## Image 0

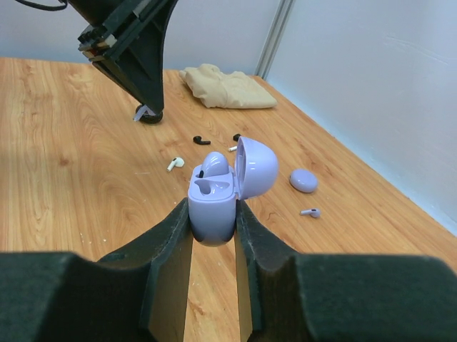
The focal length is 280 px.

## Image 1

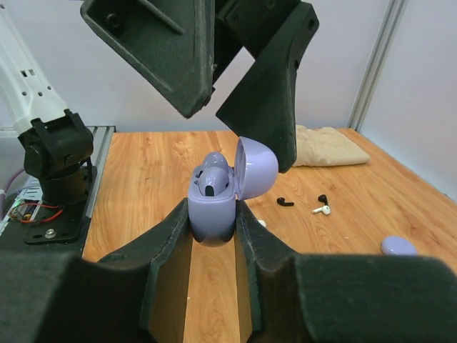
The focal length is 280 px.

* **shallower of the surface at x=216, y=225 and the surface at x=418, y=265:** surface at x=418, y=265
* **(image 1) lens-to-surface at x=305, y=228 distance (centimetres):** 47.1
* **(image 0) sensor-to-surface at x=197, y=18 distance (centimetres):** 71.0
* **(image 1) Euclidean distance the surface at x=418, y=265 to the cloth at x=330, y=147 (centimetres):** 70.9
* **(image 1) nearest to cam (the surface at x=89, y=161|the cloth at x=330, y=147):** surface at x=89, y=161
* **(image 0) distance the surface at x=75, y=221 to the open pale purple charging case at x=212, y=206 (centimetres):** 26.7
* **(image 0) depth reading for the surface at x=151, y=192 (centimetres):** 38.1
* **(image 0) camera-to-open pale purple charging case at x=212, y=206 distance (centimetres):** 10.9
